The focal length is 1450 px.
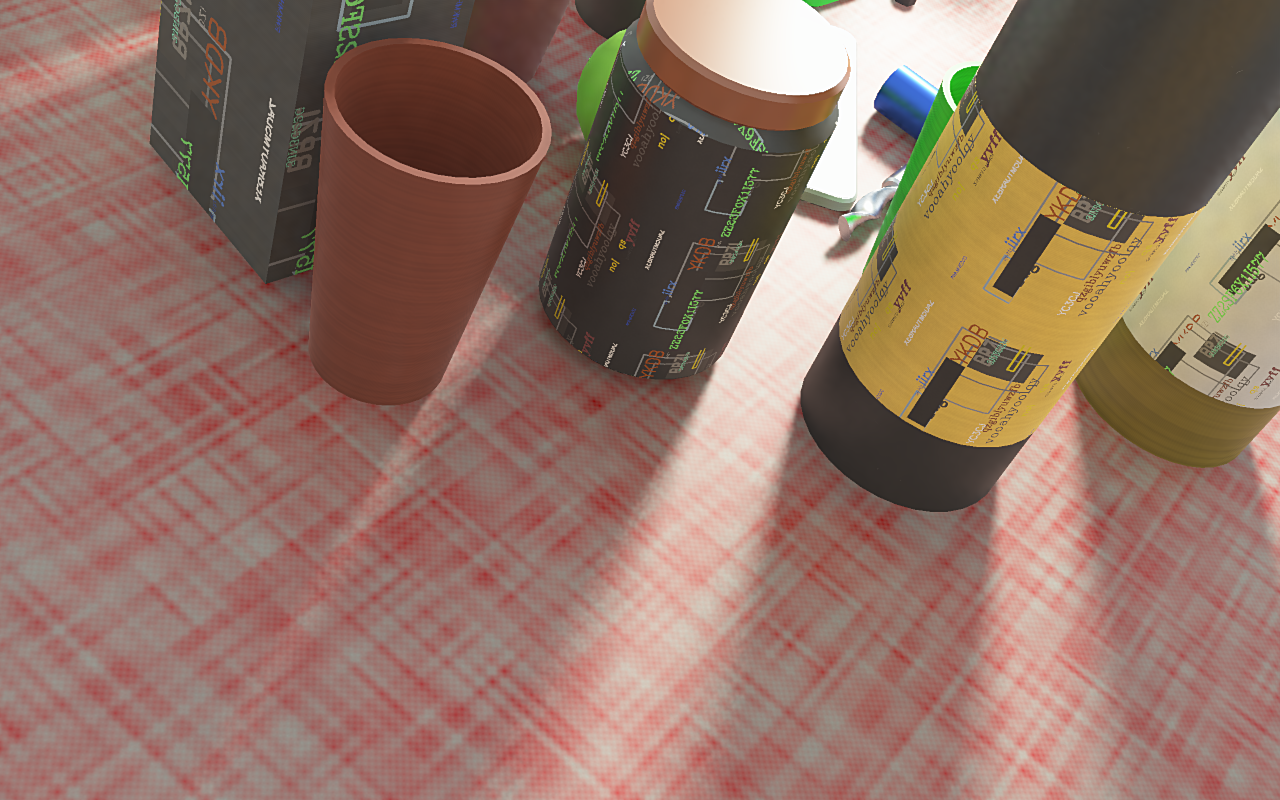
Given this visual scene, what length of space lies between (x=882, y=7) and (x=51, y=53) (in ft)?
1.498

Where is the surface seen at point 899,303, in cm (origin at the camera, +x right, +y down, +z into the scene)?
(9.3, -3.4, 51.8)

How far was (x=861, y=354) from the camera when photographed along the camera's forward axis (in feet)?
1.772

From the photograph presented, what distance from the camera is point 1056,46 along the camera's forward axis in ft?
1.443

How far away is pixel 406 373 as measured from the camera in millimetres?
505

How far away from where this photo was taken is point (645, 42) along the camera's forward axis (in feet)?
1.586

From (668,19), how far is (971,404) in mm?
173

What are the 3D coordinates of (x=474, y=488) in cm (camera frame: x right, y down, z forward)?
(-5.8, 3.1, 50.4)

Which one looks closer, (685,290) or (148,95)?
(685,290)

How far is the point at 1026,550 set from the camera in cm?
56.8

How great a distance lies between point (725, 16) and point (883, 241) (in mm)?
103

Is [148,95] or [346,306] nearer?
[346,306]

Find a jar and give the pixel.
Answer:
(690, 179)

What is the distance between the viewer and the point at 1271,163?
0.549 metres

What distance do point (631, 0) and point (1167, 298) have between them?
28.8 centimetres

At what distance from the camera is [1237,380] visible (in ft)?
1.954

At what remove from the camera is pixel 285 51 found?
18.66 inches

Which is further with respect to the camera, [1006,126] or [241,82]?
[241,82]
